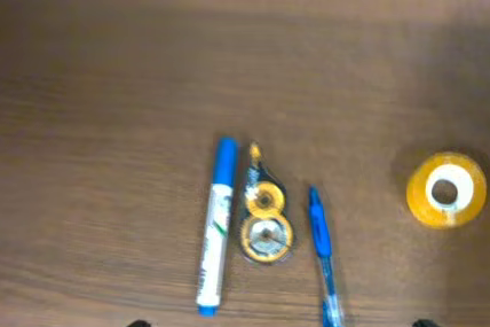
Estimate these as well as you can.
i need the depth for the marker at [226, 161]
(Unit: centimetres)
30.1 centimetres.
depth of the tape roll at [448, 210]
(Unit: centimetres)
28.1 centimetres.
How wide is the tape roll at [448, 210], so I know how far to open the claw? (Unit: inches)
2.3 inches.
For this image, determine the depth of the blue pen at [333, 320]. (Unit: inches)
11.2 inches.
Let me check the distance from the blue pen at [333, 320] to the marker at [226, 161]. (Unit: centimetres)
15.1 centimetres.
